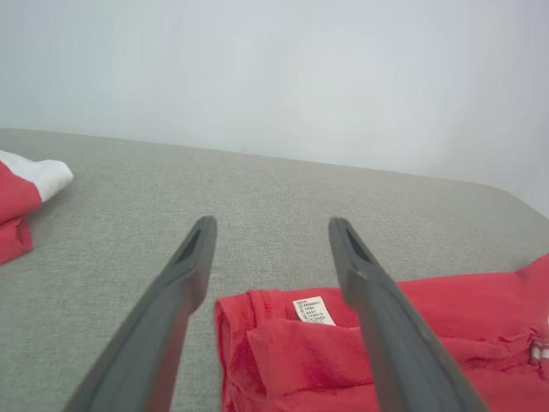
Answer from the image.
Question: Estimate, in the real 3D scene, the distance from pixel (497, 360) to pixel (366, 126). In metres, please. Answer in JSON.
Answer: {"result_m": 0.538}

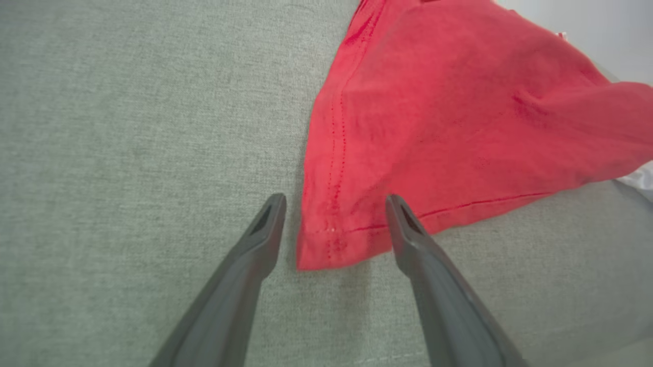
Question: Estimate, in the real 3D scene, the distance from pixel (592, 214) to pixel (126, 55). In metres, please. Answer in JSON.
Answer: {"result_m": 0.301}

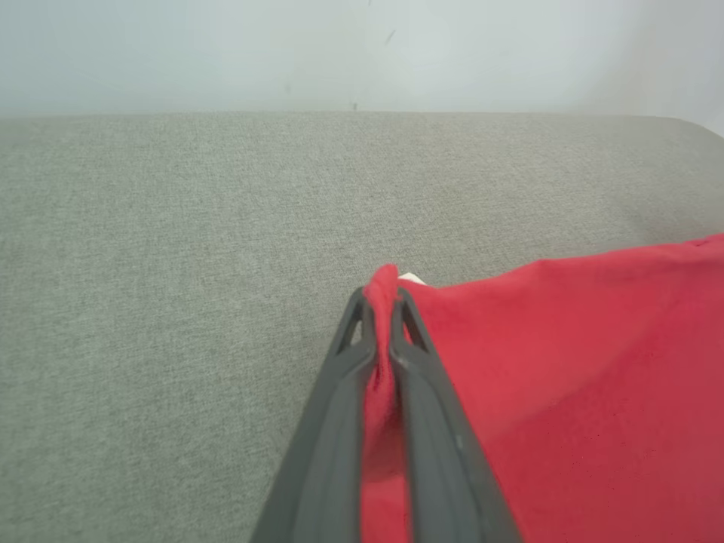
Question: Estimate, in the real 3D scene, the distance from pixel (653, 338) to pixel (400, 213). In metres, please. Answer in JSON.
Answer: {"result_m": 0.163}

